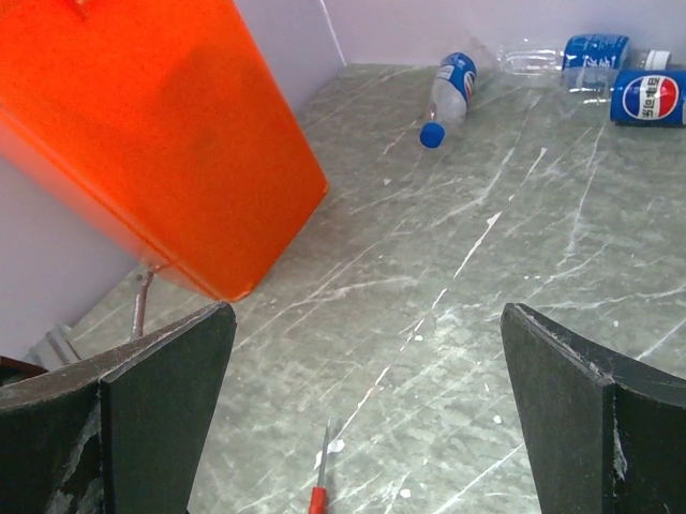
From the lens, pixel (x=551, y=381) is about 4.0 inches away.
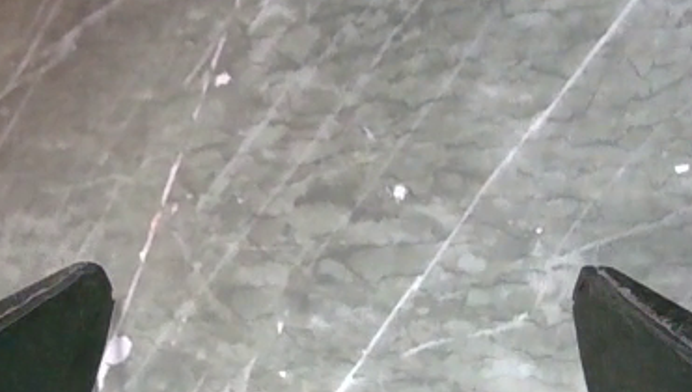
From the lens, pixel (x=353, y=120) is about 12.5 inches away.
